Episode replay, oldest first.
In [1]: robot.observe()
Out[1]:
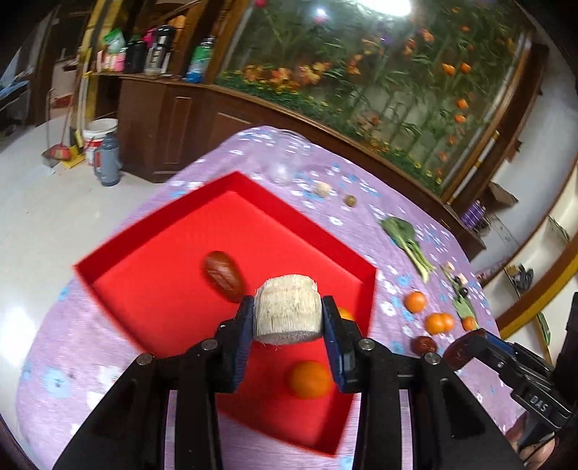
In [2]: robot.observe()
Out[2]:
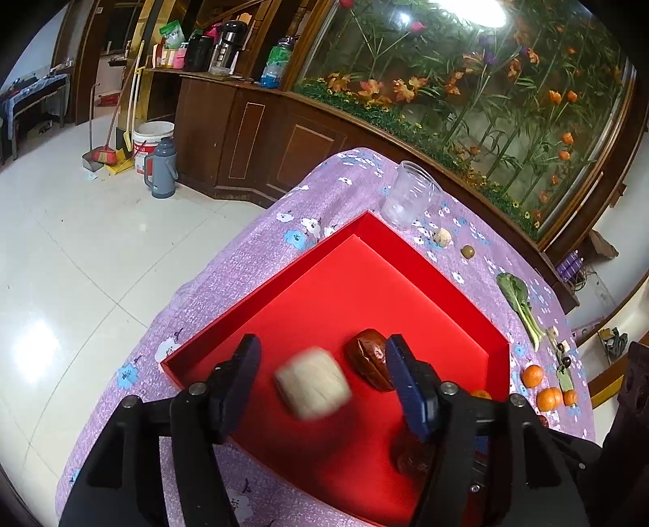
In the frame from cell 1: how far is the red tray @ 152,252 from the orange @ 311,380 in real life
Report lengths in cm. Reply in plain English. The actual distance between the orange @ 311,380 and the red tray @ 152,252 is close to 17.8 cm.
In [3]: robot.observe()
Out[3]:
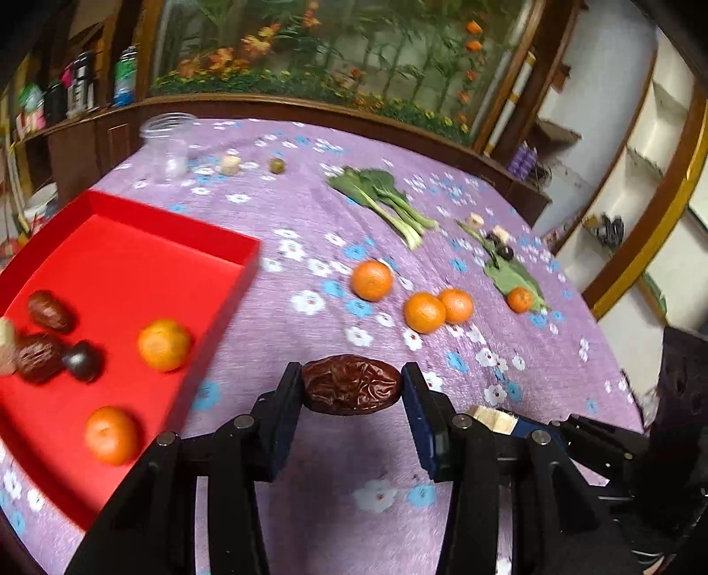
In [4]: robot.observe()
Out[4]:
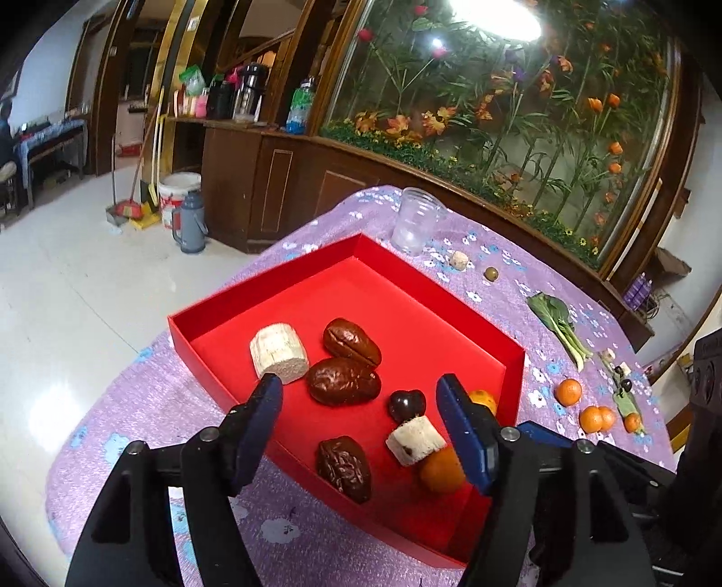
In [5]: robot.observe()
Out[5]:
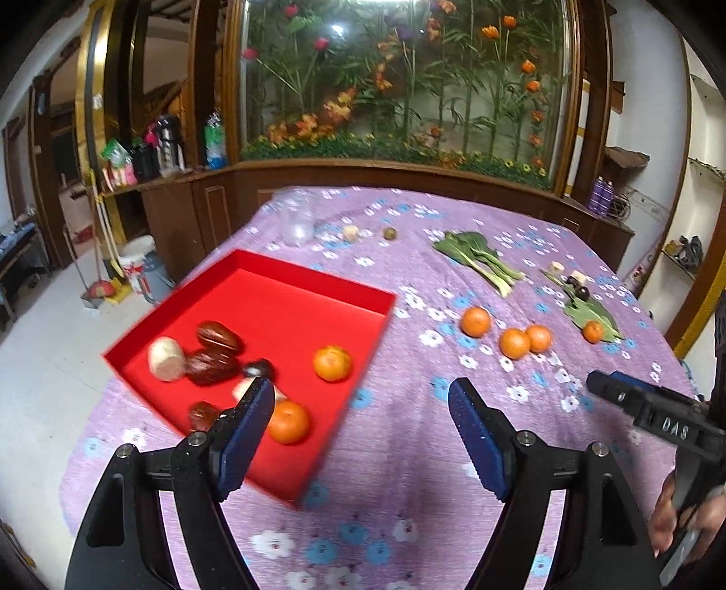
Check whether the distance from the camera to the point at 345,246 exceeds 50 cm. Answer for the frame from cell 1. no
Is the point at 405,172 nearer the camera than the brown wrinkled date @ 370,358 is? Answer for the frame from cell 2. no
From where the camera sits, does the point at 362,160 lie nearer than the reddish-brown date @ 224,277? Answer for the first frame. no
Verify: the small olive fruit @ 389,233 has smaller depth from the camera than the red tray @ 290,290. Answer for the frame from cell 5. no
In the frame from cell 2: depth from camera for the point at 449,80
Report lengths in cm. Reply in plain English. The distance from the camera to the point at 449,80 comes out to 84.1 cm.
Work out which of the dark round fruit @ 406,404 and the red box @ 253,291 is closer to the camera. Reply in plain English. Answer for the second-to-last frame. Comparing the dark round fruit @ 406,404 with the red box @ 253,291, the nearer to the camera is the dark round fruit.
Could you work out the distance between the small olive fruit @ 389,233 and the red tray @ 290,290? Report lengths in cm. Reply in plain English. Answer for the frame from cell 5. Between the small olive fruit @ 389,233 and the red tray @ 290,290, the distance is 22.4 cm.
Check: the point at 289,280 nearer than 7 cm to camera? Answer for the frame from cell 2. no
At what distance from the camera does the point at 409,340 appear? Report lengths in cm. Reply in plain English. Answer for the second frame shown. The distance from the camera to the point at 409,340 is 20.9 cm.
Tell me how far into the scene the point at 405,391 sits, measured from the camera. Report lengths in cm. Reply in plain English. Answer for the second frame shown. From where the picture was taken, the point at 405,391 is about 8.4 cm away.
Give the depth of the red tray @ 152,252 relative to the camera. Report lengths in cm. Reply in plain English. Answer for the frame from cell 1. The red tray @ 152,252 is at a depth of 18.2 cm.
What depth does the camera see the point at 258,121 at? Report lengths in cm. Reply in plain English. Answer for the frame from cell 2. The point at 258,121 lies at roughly 114.2 cm from the camera.
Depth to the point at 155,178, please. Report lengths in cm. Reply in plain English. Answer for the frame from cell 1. The point at 155,178 lies at roughly 132.2 cm from the camera.
